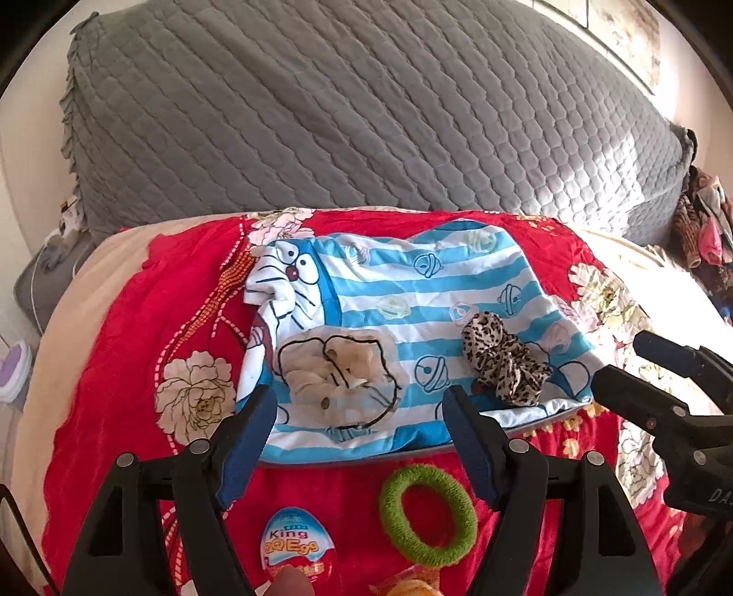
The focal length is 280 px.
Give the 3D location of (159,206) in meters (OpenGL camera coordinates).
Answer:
(-0.408, 0.217, -0.432)

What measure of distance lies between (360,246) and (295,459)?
23.5 cm

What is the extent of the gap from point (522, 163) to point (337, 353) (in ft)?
1.928

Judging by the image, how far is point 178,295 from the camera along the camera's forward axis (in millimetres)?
295

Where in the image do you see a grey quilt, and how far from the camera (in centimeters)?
(367,115), 41.0 centimeters

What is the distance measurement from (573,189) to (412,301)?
2.020 feet

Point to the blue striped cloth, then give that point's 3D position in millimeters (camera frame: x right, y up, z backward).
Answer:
(412, 284), at (60, 34, -330)

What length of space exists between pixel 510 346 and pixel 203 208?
55.4cm

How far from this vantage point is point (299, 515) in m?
0.158

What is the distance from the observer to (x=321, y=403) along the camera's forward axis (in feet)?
0.639

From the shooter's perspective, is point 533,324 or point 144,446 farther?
point 533,324

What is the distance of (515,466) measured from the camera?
6.5 cm

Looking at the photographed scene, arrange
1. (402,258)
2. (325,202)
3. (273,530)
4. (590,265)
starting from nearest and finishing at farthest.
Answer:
(273,530), (402,258), (590,265), (325,202)

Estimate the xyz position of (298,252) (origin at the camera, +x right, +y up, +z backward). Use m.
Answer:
(-0.071, 0.068, -0.304)

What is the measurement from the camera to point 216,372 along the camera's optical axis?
0.242 metres

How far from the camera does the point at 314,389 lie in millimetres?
202

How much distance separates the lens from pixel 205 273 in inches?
12.70

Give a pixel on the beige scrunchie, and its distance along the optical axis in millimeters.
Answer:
(339, 381), 212 millimeters

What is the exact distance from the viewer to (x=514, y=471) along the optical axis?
6.3 cm

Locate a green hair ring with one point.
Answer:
(429, 514)

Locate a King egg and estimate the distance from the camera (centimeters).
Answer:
(296,541), 13.3 centimeters

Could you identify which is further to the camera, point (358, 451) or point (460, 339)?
point (460, 339)
